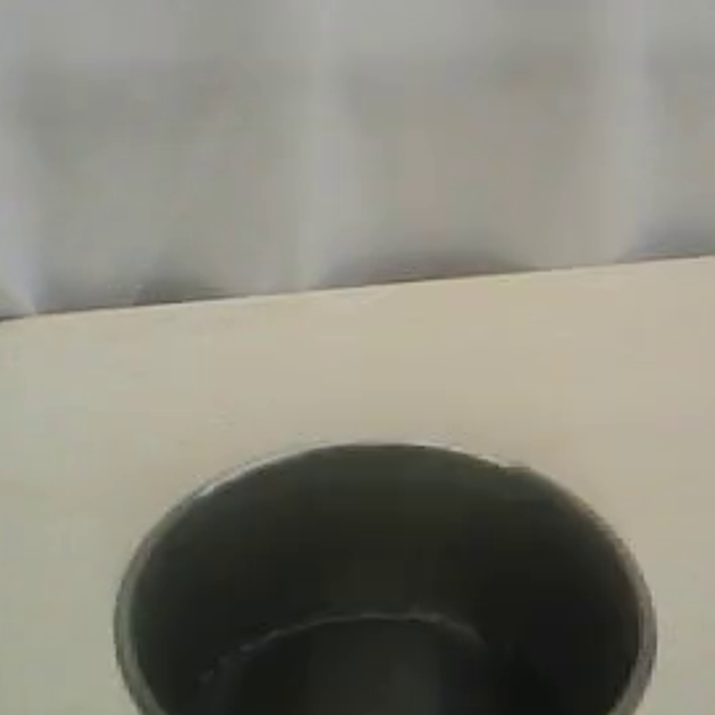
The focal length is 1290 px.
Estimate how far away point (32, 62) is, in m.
0.527
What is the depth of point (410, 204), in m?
0.612
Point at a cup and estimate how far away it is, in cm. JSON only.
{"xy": [386, 645], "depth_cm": 26.2}
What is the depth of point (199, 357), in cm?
55.3
